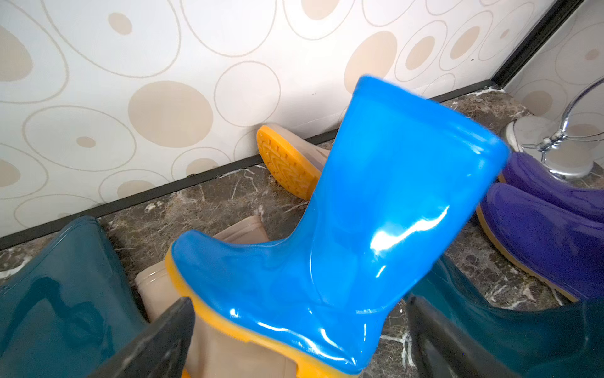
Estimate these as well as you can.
Laterally, the purple rain boot at (542,255) lies away from the gripper tips by 0.328 m right.
Counting only the direction the gripper points, the purple rain boot at (542,255) is ahead of the jaw tips by 0.154 m.
